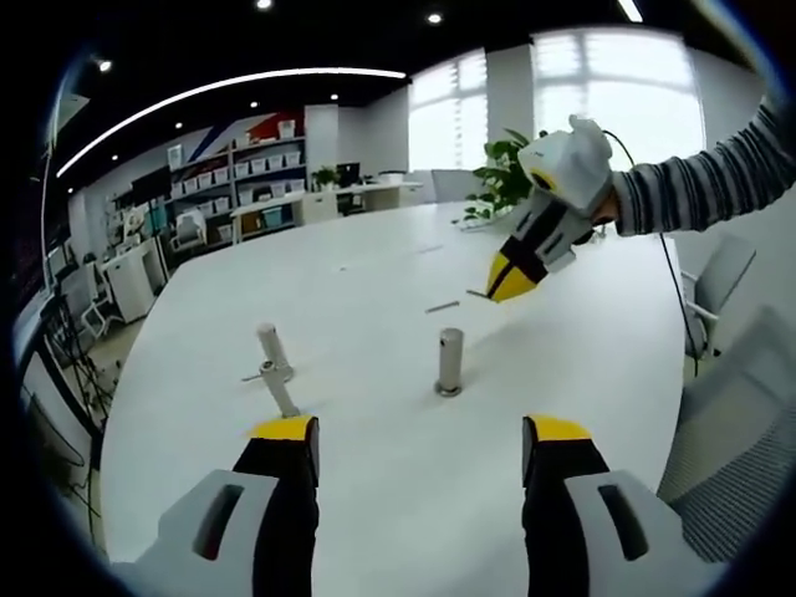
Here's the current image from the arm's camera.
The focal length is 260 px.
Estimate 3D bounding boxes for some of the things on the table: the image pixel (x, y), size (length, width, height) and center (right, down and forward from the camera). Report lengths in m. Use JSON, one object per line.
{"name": "silver metal cylinder", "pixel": [448, 383], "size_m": [0.021, 0.013, 0.064], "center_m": [0.045, 0.060, 0.221]}

